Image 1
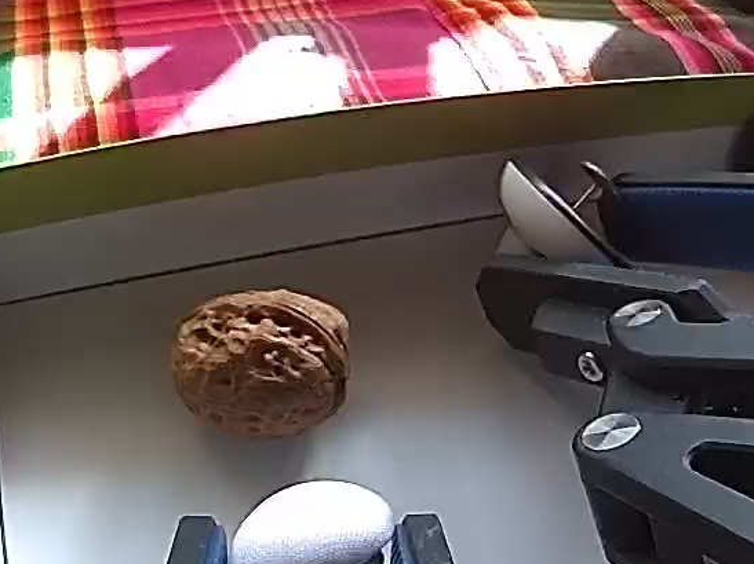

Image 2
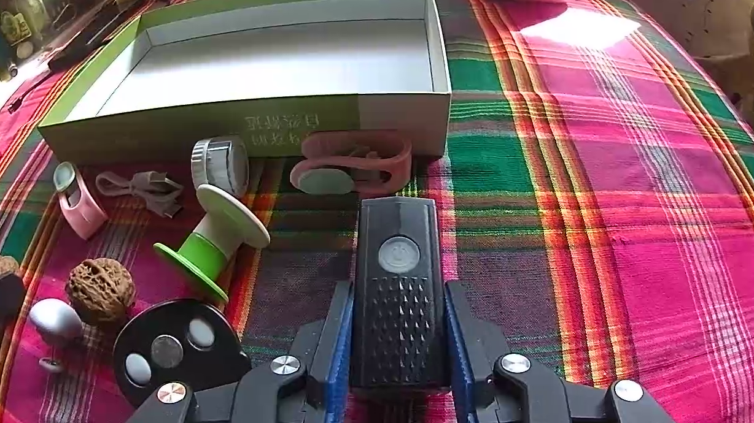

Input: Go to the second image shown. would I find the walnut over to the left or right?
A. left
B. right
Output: A.
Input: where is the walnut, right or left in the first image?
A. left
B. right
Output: A.
